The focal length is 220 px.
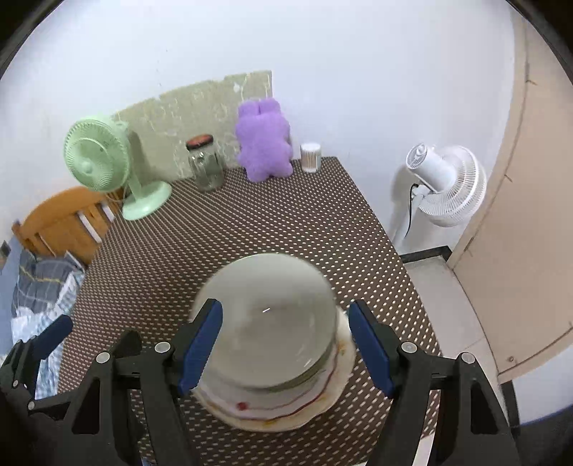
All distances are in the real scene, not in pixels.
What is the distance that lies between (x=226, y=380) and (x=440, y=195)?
0.722 m

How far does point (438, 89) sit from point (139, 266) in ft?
3.322

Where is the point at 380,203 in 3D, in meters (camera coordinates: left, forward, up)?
(-0.388, 0.822, 0.170)

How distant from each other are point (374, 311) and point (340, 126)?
0.538m

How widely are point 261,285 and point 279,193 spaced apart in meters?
0.346

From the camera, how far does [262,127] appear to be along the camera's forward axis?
19.07 inches

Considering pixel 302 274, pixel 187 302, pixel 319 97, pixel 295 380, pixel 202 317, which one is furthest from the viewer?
pixel 319 97

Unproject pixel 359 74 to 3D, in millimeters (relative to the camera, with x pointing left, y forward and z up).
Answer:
(-211, 460, 481)

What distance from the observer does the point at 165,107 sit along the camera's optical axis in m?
0.458

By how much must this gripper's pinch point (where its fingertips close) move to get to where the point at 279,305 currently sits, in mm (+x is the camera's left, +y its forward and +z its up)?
(6, 69, -19)

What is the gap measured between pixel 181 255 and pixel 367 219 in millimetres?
385

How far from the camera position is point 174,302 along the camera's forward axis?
1.087 feet

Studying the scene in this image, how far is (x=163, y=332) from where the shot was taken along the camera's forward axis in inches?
11.58

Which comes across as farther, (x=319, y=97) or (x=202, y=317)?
(x=319, y=97)

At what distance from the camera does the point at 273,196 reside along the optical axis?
0.508m

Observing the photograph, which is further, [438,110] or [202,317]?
[438,110]

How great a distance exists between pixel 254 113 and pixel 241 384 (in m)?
0.570

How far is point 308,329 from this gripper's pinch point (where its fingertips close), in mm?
54

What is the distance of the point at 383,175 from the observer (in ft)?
2.384

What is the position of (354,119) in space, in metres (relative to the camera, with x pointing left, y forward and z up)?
(-0.212, 0.566, 0.379)

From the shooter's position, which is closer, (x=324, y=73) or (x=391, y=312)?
(x=391, y=312)

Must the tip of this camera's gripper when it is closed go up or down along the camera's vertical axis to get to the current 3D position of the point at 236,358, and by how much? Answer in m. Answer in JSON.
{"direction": "down", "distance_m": 0.054}

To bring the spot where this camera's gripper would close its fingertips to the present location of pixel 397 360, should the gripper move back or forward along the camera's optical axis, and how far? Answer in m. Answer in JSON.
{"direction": "back", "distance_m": 0.060}

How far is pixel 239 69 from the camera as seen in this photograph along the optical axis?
0.428 meters

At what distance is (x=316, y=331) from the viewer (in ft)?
0.543

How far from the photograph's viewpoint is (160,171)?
0.598 meters

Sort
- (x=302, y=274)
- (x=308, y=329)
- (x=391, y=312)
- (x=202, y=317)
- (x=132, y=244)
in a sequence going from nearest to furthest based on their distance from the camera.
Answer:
(x=202, y=317)
(x=308, y=329)
(x=302, y=274)
(x=391, y=312)
(x=132, y=244)
